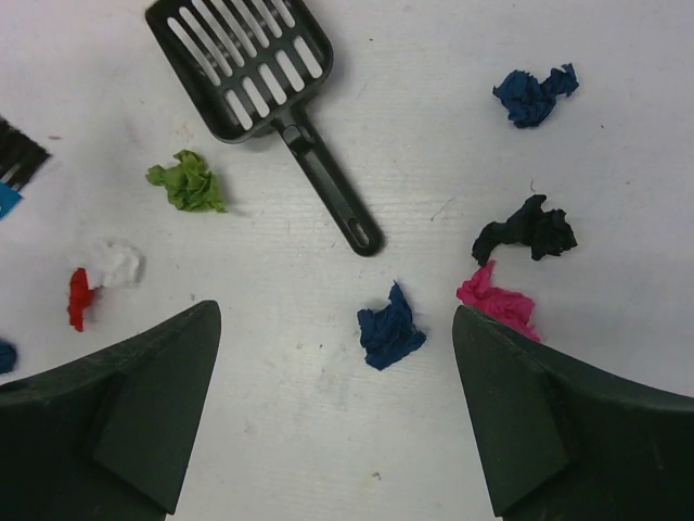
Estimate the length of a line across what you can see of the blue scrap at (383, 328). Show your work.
True size ≈ 3.9 cm
Opposite edges: (360, 340), (412, 313)
Size in pixels = sqrt((412 - 360)^2 + (340 - 313)^2) = 59 px
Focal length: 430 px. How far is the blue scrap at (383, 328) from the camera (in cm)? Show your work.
Distance = focal length * true size / size in pixels = 430 * 3.9 / 59 = 28.4 cm
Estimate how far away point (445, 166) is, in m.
0.283
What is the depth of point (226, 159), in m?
0.321
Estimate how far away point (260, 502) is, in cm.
32.4
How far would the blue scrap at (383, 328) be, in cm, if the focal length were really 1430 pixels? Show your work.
Distance = focal length * true size / size in pixels = 1430 * 3.9 / 59 = 94.5 cm
